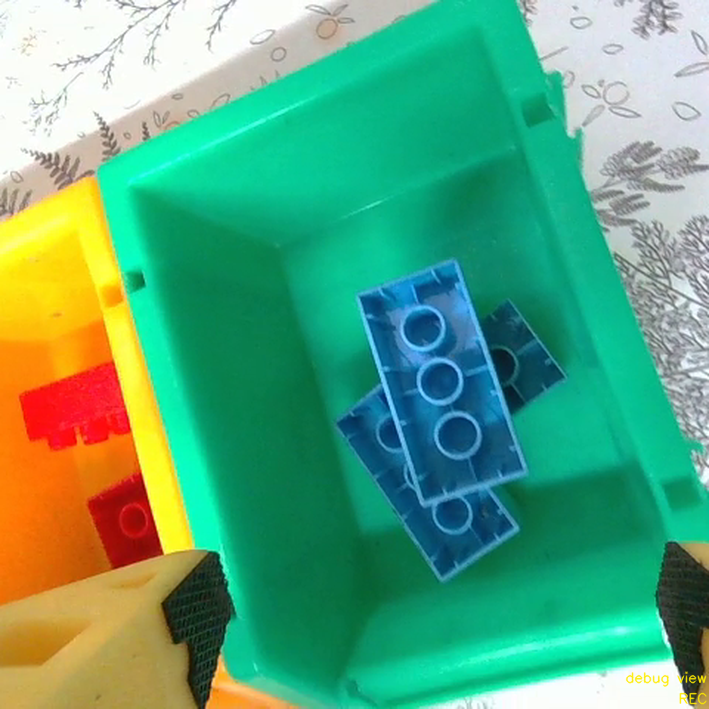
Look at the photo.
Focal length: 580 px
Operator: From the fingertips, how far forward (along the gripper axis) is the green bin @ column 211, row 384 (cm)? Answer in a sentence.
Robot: The along-axis distance from the fingertips to the green bin @ column 211, row 384 works out to 7.1 cm.
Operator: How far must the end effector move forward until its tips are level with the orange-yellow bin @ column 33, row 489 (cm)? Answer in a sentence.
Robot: Along the tool axis, the orange-yellow bin @ column 33, row 489 sits beyond the tool tip by 11.1 cm.
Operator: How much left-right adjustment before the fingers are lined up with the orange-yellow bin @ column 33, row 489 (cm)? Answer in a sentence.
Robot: The sideways correction needed to align the end effector with the orange-yellow bin @ column 33, row 489 is 15.7 cm to the left.
